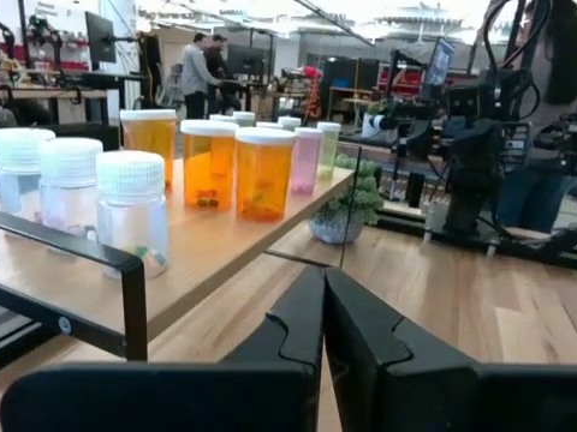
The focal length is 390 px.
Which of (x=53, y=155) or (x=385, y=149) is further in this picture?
(x=385, y=149)

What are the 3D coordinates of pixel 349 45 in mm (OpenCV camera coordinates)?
(626, -1765, 4008)

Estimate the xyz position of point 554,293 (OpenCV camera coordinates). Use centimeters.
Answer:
(38.5, 11.2, 55.2)

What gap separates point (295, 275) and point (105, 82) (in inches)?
133.67

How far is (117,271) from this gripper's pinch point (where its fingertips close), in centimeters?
8.8

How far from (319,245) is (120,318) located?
48.9 cm

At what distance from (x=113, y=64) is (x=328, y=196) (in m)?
3.678

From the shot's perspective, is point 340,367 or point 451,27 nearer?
point 340,367

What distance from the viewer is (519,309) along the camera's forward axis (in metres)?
0.503

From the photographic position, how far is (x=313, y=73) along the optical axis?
12.983 ft

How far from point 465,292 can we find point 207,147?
0.419 meters

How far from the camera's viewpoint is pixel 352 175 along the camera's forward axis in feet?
1.675

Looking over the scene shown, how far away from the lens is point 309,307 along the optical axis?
3.08 inches

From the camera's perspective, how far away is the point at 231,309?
1.465 ft

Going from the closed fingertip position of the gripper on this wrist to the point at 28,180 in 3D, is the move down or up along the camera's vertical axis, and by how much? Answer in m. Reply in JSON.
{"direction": "up", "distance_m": 0.042}

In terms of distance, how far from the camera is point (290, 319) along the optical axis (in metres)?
0.073

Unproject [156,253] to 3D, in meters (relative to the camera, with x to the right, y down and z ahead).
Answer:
(-0.070, 0.020, 0.209)

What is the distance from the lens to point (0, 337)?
333 millimetres

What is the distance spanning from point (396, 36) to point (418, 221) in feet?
12.196

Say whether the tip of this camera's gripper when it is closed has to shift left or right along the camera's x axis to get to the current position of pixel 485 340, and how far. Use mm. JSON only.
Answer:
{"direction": "right", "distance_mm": 209}

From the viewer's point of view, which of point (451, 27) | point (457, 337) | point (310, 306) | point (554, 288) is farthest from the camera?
point (451, 27)

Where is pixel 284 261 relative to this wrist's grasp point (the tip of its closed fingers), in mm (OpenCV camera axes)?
(-18, 47, 469)

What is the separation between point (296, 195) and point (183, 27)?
14.581 feet

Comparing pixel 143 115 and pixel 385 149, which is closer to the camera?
pixel 143 115

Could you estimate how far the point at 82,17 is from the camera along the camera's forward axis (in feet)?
11.461

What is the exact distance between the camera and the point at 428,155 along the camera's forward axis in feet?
2.057

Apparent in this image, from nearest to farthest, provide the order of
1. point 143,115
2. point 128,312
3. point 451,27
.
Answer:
1. point 128,312
2. point 143,115
3. point 451,27
